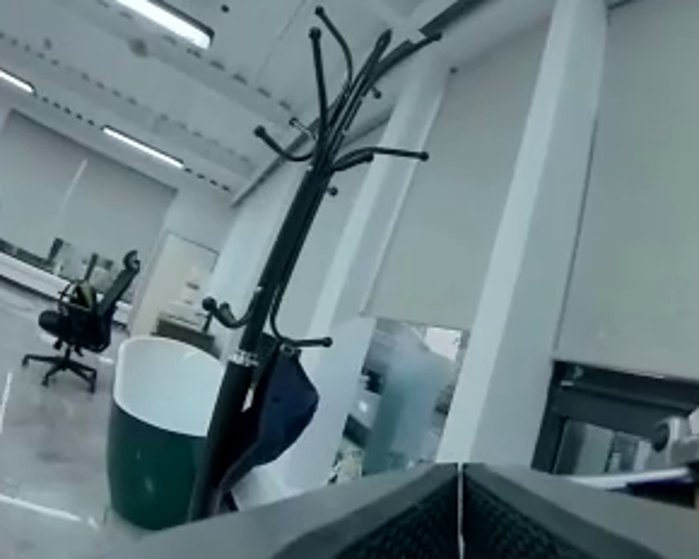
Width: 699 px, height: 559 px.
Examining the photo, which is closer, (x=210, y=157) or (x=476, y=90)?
(x=476, y=90)

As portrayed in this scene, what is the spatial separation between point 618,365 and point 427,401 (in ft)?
3.764

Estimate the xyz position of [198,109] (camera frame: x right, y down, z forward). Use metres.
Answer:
(-1.795, -1.908, 4.039)

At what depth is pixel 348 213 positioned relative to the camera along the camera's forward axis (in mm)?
2379

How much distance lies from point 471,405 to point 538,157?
0.633 meters

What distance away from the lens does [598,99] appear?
92.6 centimetres

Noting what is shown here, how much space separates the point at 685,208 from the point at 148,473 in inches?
84.25

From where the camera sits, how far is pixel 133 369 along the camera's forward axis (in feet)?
6.599

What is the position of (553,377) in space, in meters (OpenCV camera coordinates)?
(0.504, 0.255, 0.804)

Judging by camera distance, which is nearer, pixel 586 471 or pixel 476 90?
pixel 586 471

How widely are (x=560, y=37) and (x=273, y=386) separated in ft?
4.129

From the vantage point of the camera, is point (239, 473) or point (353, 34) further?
point (353, 34)

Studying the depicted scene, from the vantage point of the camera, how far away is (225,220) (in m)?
5.254

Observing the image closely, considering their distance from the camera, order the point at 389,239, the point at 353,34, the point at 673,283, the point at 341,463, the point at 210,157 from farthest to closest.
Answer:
1. the point at 210,157
2. the point at 353,34
3. the point at 389,239
4. the point at 341,463
5. the point at 673,283

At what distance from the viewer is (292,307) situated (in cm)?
256.9

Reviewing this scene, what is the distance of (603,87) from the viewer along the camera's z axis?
93.2 cm

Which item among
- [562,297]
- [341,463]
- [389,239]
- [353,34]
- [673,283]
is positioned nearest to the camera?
[673,283]

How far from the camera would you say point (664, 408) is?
0.564 metres

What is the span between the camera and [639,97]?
796 mm

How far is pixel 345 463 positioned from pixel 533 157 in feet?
4.370

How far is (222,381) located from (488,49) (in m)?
1.893

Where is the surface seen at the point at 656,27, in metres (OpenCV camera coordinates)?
(0.985, -0.899, 0.799)

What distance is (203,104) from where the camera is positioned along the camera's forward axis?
391.3cm
